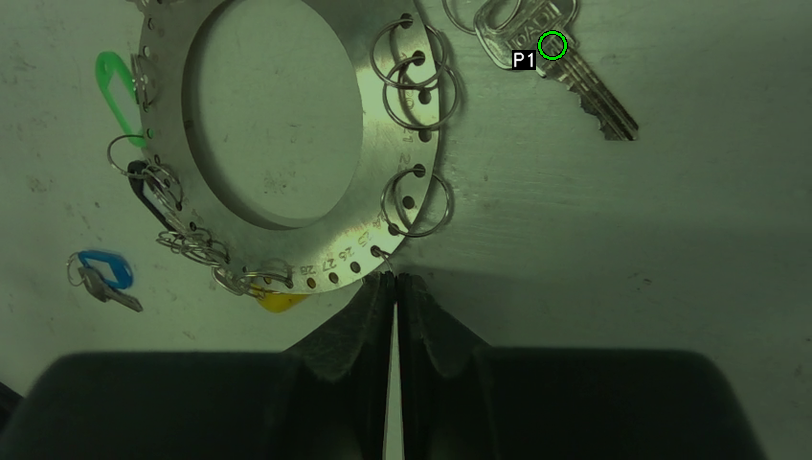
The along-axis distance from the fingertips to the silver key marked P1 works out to 26 millimeters.
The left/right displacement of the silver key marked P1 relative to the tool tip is 43 millimeters to the right.
